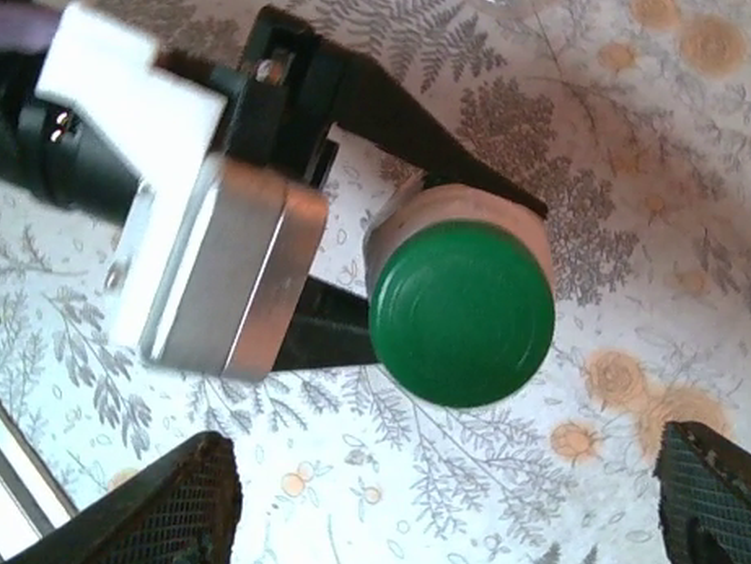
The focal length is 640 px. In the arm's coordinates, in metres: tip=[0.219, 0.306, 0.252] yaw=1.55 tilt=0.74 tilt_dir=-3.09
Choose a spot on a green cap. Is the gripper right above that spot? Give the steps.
Green cap: at (461, 313)
Where the gripper would land: (476, 432)
Gap right in the picture ≈ 0.001 m
Gap up in the picture ≈ 0.027 m
Picture right, in the arm's axes = (cos(yaw), sin(yaw)) = (cos(1.55), sin(1.55)) = (0.021, 1.000)
Picture up, in the arm's axes = (-sin(yaw), cos(yaw)) = (-1.000, 0.021)
Move = gap right × picture right + gap up × picture up = 0.001 × (0.021, 1.000) + 0.027 × (-1.000, 0.021) = (-0.027, 0.002) m
New position = tip + move = (0.219, 0.306) + (-0.027, 0.002) = (0.192, 0.308) m
Distance to move = √((-0.027)² + 0.002²) = 0.027 m
Lined up (within 0.02 m)? 0.027 ≥ 0.02, so no
